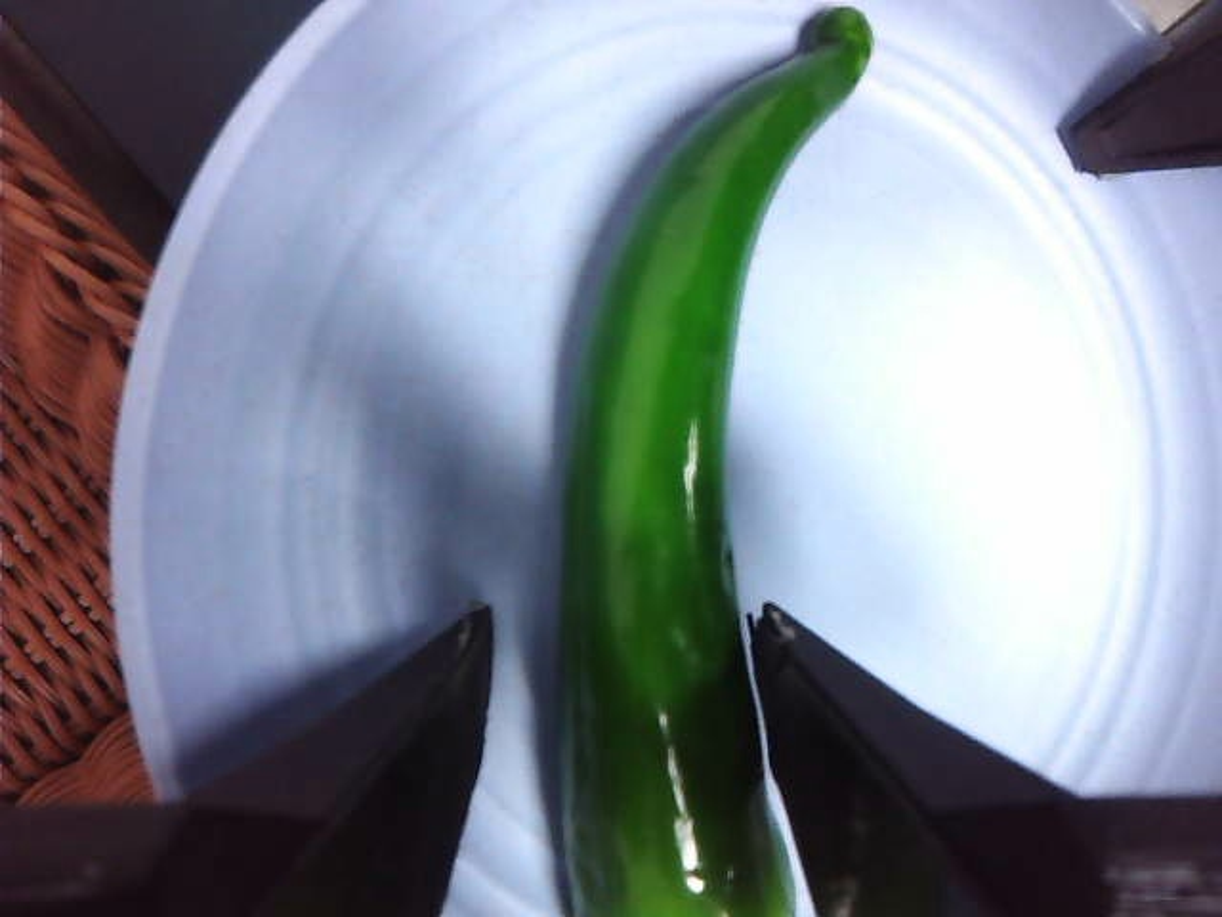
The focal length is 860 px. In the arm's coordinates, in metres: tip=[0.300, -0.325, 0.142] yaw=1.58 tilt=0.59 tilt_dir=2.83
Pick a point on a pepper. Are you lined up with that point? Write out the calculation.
Pepper: pixel (659, 537)
Spot straight below the gripper: (632, 667)
Offset right in the picture ≈ 0.004 m
Offset up in the picture ≈ 0.018 m
Picture right, in the arm's axes = (cos(yaw), sin(yaw)) = (cos(1.58), sin(1.58)) = (-0.009, 1.000)
Picture up, in the arm's axes = (-sin(yaw), cos(yaw)) = (-1.000, -0.009)
Move = offset right × picture right + offset up × picture up = 0.004 × (-0.009, 1.000) + 0.018 × (-1.000, -0.009) = (-0.018, 0.004) m
Target = tip + move = (0.300, -0.325) + (-0.018, 0.004) = (0.282, -0.321) m
Length of the move = √((-0.018)² + 0.004²) = 0.018 m
Lined up (within 0.02 m)? 0.018 < 0.02, so yes
